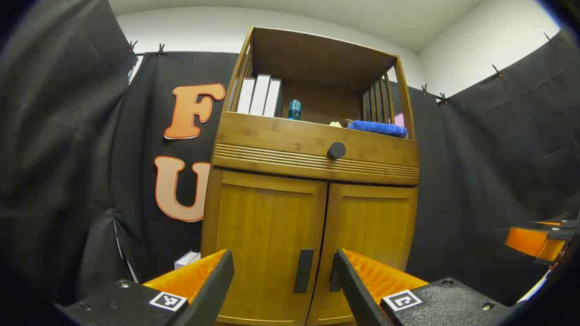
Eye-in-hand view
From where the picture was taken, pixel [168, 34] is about 1.472 meters away.
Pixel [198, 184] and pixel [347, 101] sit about 0.812 meters from each other.
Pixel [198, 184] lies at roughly 0.800 meters from the camera.
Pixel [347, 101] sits 0.952 meters from the camera.
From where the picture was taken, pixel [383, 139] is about 0.521 meters away.
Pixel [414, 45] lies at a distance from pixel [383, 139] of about 2.501 meters.
